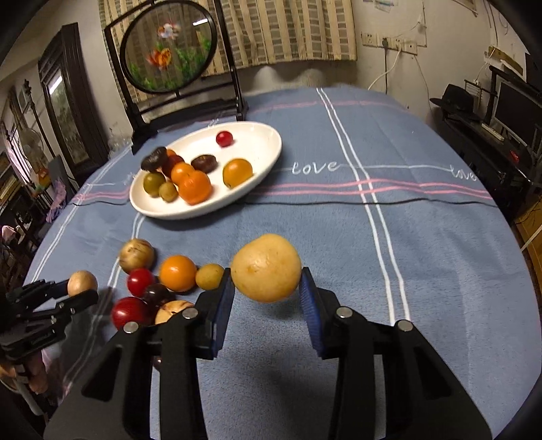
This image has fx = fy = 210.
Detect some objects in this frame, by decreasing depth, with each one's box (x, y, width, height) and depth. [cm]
1. small red tomato: [216, 131, 17, 17], 35.3 cm
2. white oval plate: [129, 122, 153, 98], 33.5 cm
3. dark purple fruit: [191, 154, 26, 20], 30.1 cm
4. small red tomato: [162, 155, 22, 24], 29.8 cm
5. orange tangerine: [170, 162, 24, 24], 27.3 cm
6. dark purple fruit: [141, 147, 27, 25], 27.1 cm
7. small red tomato: [127, 268, 28, 30], 17.1 cm
8. orange tangerine: [159, 255, 38, 37], 16.8 cm
9. dark purple fruit: [142, 283, 33, 25], 15.6 cm
10. small red tomato: [111, 296, 41, 34], 14.0 cm

